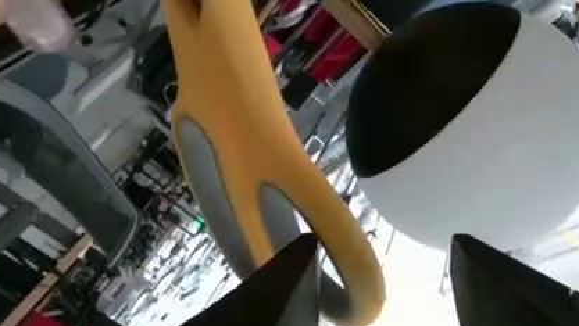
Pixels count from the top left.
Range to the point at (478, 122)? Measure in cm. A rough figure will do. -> About 27cm.
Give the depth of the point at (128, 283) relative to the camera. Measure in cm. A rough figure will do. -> Around 511cm.
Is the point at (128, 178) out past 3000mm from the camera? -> yes
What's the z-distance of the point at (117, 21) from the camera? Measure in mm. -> It's 3017mm away.
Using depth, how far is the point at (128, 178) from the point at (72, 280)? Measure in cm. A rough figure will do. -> Somewhere around 334cm.
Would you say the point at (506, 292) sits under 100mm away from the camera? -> yes
